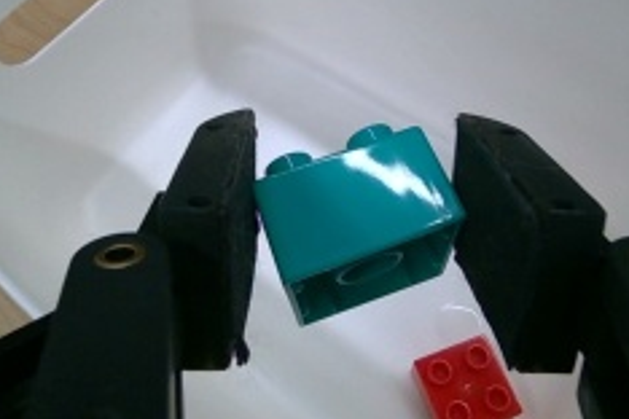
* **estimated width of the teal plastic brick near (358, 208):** 30 mm
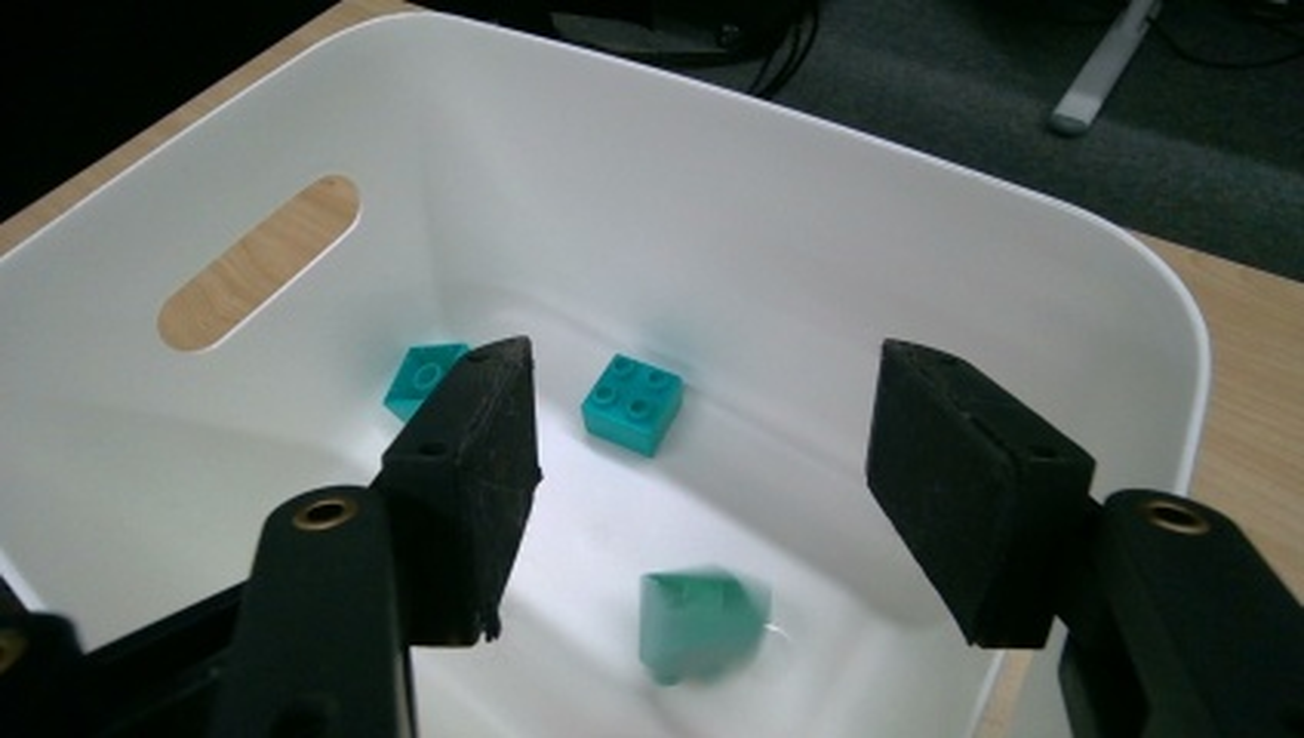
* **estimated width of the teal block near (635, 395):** 35 mm
